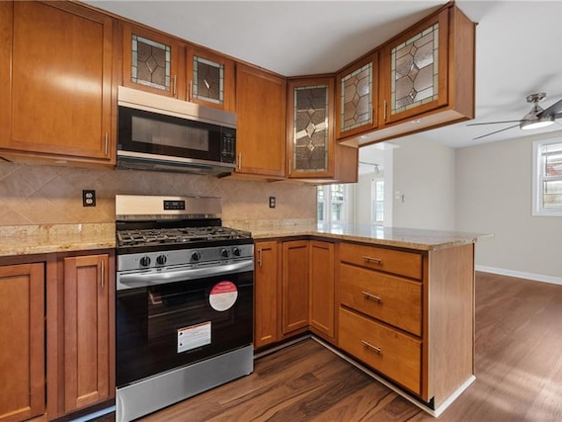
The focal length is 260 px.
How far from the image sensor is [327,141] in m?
2.34

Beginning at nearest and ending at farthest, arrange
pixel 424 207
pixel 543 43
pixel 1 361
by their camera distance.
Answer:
pixel 1 361 < pixel 543 43 < pixel 424 207

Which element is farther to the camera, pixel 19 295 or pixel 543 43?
pixel 543 43

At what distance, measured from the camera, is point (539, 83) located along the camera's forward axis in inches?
103

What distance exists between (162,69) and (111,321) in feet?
5.25

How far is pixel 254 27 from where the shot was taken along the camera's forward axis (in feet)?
5.56

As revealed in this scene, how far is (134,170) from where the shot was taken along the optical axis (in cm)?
190

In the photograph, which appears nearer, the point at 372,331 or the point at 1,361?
the point at 1,361

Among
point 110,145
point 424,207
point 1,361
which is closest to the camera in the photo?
point 1,361

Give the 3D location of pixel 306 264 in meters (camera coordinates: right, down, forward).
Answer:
(0.21, 0.44, 2.15)

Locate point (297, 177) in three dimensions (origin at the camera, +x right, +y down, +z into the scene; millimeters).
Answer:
(152, -306, 2349)

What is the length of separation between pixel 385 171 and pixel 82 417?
450 cm

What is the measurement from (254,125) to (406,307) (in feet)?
5.62

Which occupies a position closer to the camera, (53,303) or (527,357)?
(53,303)

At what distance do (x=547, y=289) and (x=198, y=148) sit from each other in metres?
5.16

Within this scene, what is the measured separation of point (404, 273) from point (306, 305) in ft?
3.11

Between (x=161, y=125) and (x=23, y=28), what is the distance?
78cm

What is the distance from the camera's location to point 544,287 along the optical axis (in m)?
3.91

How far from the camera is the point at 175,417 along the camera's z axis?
1.40m

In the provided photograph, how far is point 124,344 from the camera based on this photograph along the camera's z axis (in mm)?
1356

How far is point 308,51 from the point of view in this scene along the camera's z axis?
1962 mm

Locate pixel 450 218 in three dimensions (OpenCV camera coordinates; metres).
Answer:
(3.48, 0.16, 5.32)

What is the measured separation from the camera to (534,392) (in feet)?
5.33
